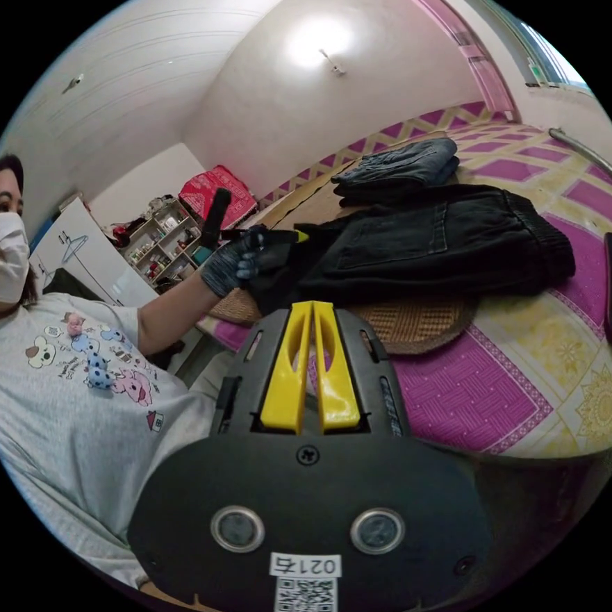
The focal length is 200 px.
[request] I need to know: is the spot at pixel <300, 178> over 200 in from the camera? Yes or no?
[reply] No
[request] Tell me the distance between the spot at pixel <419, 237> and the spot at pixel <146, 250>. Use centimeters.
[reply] 365.4
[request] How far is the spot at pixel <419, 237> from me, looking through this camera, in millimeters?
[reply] 300
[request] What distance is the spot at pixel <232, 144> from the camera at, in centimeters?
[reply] 242.3
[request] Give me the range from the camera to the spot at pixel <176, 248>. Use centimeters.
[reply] 282.4
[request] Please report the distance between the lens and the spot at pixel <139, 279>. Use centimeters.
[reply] 215.1
